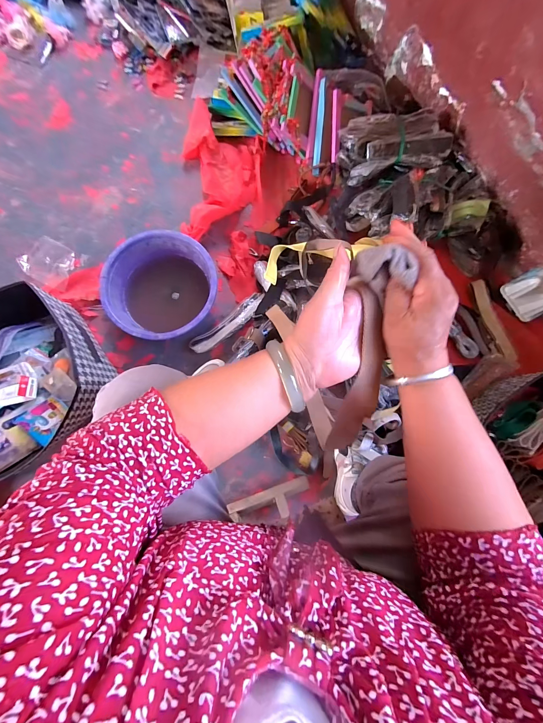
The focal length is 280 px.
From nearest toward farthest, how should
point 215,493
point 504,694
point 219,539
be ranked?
point 504,694 → point 219,539 → point 215,493

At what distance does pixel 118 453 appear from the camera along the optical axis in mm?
230

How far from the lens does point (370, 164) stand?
30.72 inches

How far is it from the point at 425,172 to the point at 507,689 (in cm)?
102.1

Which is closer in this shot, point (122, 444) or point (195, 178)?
point (122, 444)

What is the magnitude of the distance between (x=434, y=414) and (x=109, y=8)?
1.646 m

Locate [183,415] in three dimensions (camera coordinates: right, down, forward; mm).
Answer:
(-76, 46, 243)

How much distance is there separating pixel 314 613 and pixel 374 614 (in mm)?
51

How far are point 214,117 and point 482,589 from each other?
129.1 centimetres

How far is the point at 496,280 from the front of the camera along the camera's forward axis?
862 millimetres

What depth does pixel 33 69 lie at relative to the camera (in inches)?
37.90

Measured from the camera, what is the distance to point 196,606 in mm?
189

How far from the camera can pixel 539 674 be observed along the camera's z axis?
0.570 feet

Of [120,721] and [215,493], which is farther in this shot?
[215,493]

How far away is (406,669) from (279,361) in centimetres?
22.3

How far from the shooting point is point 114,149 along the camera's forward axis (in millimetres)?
937

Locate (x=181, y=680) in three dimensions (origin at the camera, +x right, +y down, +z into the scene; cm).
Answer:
(-4.6, 16.5, 14.7)

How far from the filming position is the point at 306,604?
20.3 centimetres

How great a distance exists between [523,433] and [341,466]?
46.4cm

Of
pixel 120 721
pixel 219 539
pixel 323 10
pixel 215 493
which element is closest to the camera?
pixel 120 721

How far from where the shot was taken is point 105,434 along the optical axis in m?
0.237

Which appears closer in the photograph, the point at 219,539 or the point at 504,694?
the point at 504,694

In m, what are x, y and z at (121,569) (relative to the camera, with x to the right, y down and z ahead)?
(-0.096, 0.133, 0.181)
